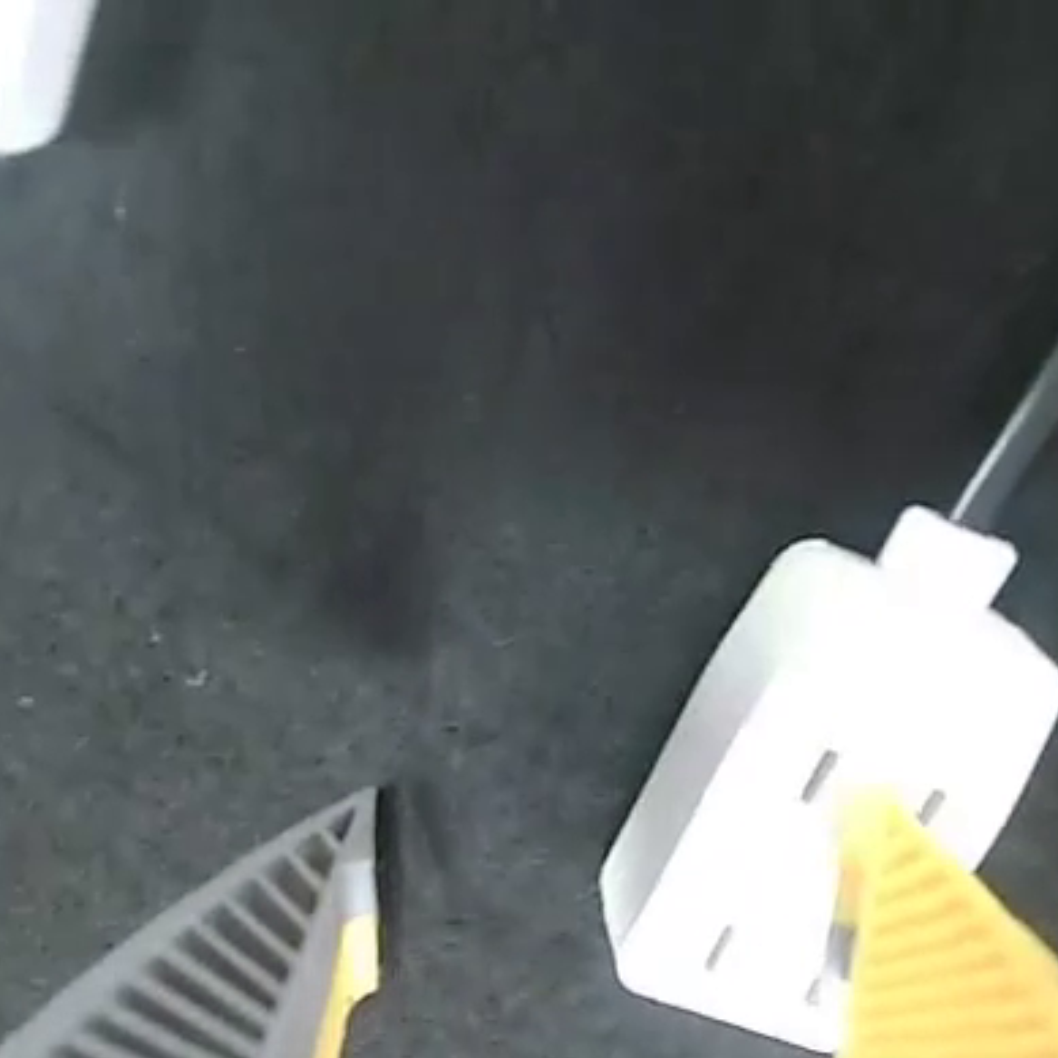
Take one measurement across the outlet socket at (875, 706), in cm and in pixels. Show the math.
Real span ≈ 5.3 cm
Opposite edges: (712, 1019), (969, 527)
Span in pixels = sqrt((969 - 712)^2 + (1019 - 527)^2) = 555 px
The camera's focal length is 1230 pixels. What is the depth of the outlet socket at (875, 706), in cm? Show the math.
Depth = focal length * real span / span in pixels = 1230 * 5.3 / 555 = 11.7 cm
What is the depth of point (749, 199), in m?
0.10
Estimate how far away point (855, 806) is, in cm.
11.6
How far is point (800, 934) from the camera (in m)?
0.12
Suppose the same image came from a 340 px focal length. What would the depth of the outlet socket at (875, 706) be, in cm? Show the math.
Depth = focal length * real span / span in pixels = 340 * 5.3 / 555 = 3.2 cm
